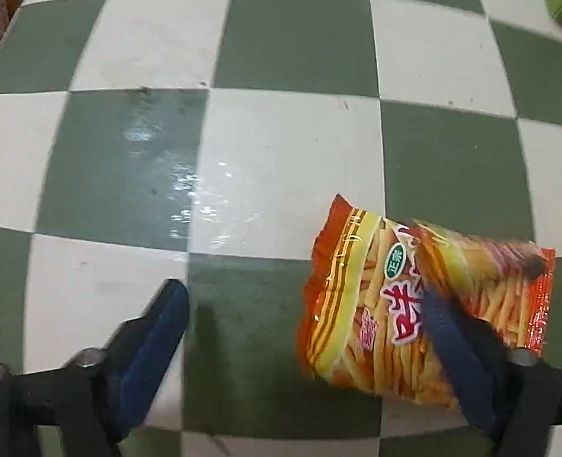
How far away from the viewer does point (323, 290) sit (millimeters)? Approximately 118 millimeters.
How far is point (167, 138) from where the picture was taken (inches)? Around 6.0 inches.
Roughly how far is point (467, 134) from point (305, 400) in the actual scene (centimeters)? approx 14.1 centimeters
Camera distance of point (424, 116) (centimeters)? 15.6 centimeters from the camera.
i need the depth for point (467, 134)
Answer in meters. I'd say 0.155 meters.
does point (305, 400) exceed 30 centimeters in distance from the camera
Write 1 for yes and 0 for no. 0
